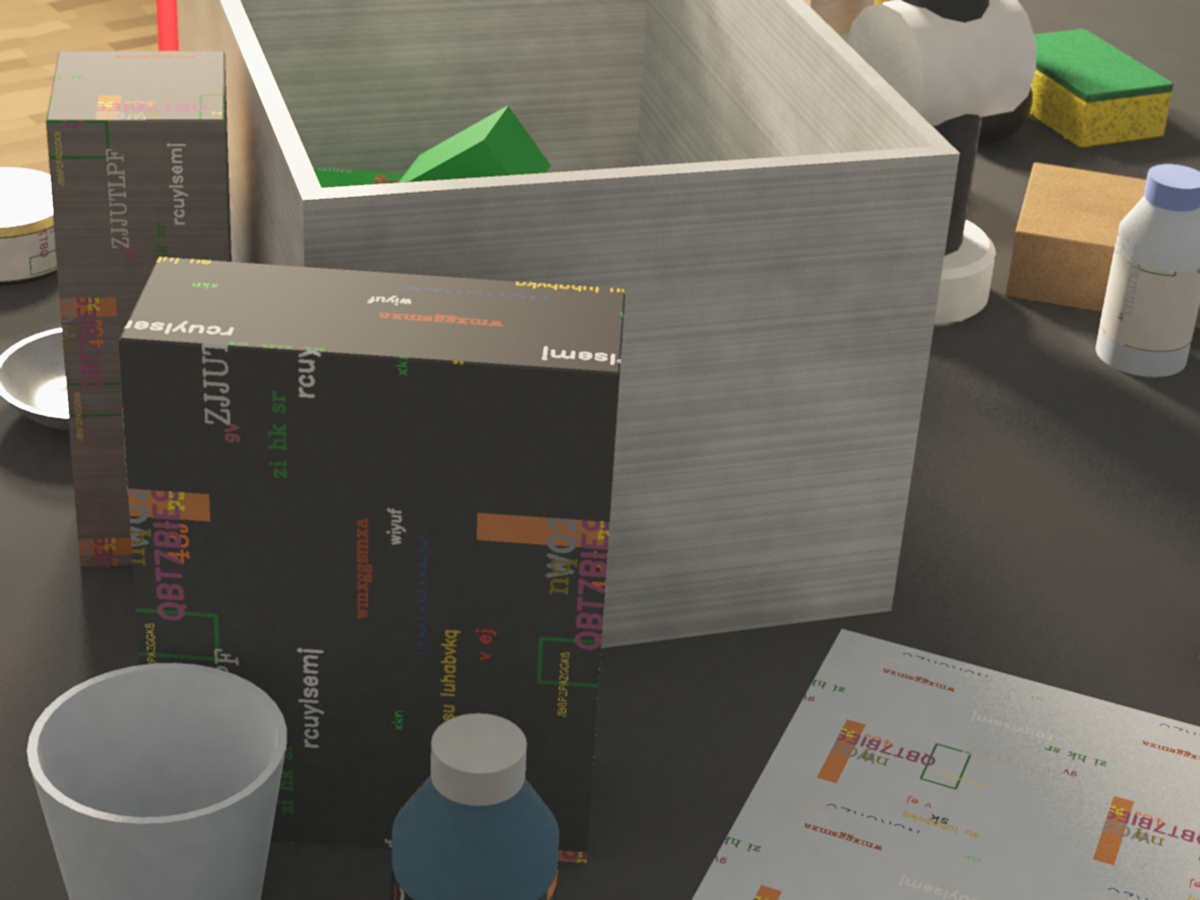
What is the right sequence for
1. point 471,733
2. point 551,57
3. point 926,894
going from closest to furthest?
point 471,733 < point 926,894 < point 551,57

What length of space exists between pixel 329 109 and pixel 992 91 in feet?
1.15

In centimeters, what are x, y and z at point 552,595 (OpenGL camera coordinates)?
(-1.7, -5.1, -78.0)

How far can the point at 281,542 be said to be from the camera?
77.3 centimetres

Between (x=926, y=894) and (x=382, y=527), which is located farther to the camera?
(x=926, y=894)

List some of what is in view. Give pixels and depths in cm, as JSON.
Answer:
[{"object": "box", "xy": [378, 517], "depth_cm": 76.6}]

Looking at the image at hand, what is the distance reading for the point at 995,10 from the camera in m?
1.18

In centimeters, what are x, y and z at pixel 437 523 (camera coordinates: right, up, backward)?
(-5.6, -2.5, -76.6)

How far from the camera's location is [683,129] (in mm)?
1182

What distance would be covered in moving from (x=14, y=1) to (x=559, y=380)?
2972mm

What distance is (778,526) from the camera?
3.128 ft

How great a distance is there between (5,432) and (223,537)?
0.35m

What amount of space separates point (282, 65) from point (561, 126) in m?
0.16

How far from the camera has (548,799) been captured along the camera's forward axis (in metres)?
0.83

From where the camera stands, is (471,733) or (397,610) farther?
(397,610)

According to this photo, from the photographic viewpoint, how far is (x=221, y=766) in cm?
79.9

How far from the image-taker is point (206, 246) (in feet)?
3.01

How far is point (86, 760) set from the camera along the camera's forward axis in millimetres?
784
